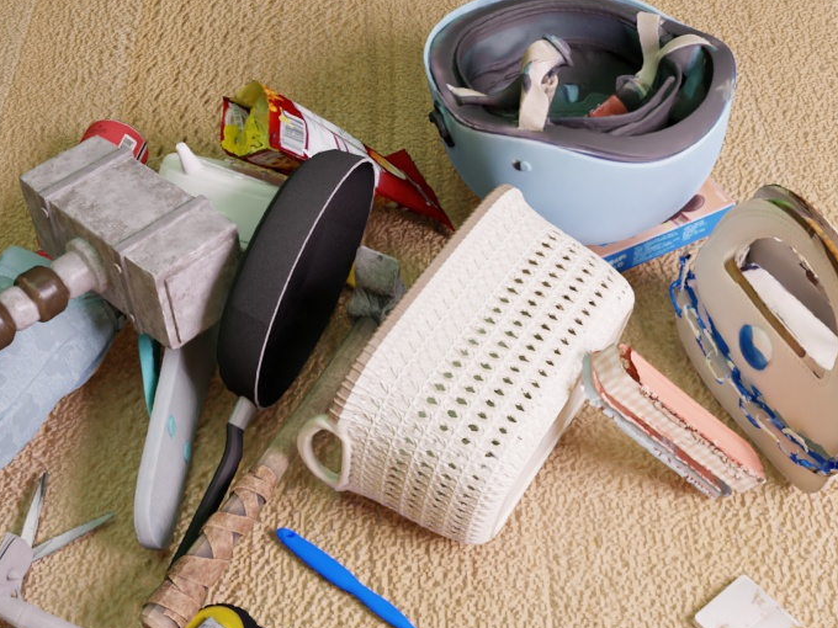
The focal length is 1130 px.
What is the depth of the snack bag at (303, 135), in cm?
97.2
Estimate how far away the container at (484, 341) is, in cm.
80.5
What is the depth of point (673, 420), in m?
0.73
